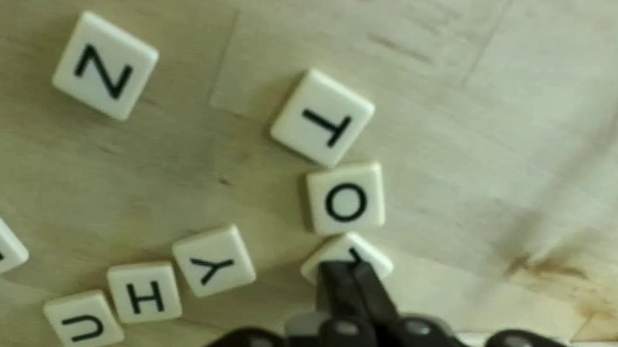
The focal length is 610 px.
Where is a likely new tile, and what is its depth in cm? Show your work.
Position in the image: (326, 113)
Opposite edges: (301, 154), (344, 86)
Size in pixels = √((344 - 301)² + (154 - 86)²) = 80 px
True size ≈ 1.9 cm
Distance from the camera = focal length · true size / size in pixels = 610 · 1.9 / 80 = 14.5 cm
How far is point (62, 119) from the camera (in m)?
0.15
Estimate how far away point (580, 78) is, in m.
0.14
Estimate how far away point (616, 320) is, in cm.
18.4
